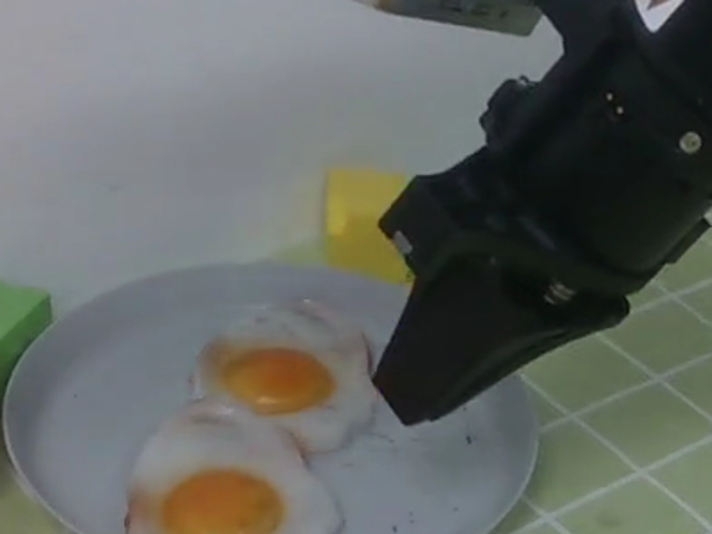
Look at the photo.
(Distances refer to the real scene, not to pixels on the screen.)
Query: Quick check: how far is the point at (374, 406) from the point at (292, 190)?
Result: roughly 12.4 centimeters
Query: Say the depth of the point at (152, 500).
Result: Depth: 58.7 centimeters.
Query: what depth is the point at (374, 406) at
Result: 65.7 centimeters, roughly.
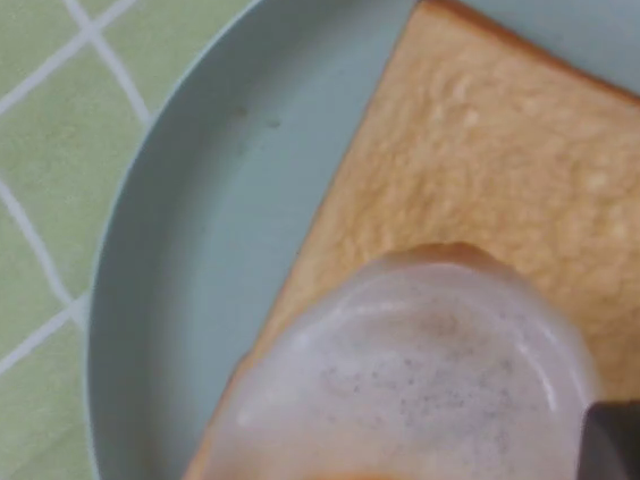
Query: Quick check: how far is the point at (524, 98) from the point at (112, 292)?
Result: roughly 8.8 centimeters
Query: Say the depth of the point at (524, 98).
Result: Depth: 18.5 centimeters.
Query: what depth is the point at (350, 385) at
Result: 12.2 centimeters, roughly.
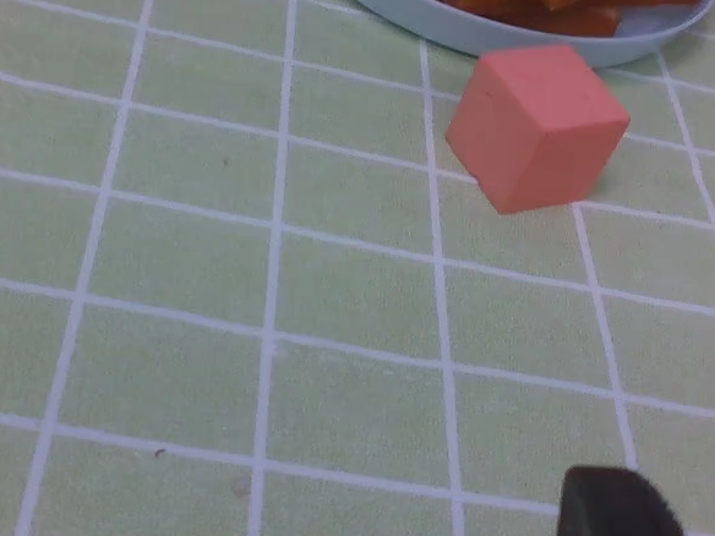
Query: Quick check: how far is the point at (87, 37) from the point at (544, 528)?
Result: roughly 21.5 centimeters
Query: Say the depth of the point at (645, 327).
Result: Depth: 34.2 centimeters.
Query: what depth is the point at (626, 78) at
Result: 44.5 centimeters, roughly.
